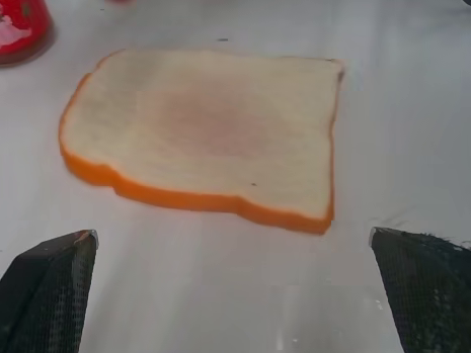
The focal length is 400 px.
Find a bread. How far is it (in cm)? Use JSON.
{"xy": [207, 135], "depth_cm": 20.0}
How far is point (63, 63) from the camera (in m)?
0.248
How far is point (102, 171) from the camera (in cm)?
18.7
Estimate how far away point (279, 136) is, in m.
0.198
